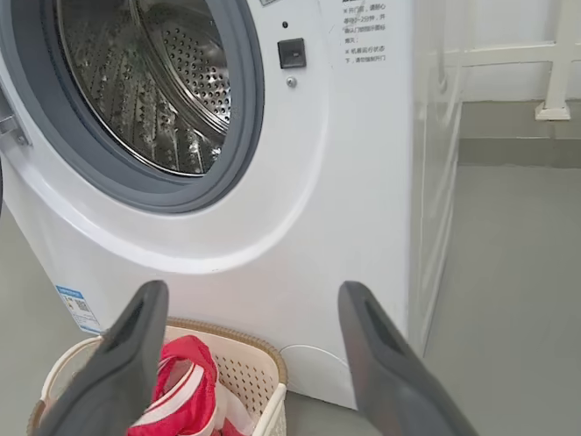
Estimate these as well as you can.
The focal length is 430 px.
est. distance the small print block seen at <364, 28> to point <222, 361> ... 43 cm
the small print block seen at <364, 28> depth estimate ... 30 cm
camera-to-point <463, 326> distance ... 67 cm
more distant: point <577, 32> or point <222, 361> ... point <577, 32>
